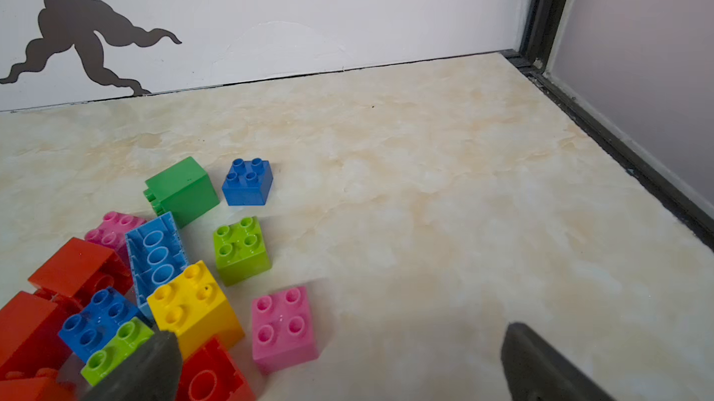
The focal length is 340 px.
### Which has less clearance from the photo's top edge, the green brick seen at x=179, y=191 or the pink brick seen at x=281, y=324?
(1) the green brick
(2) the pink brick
(1) the green brick

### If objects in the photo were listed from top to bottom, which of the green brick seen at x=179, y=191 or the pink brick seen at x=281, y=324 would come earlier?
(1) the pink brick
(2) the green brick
(2) the green brick

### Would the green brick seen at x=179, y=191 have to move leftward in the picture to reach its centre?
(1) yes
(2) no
(2) no

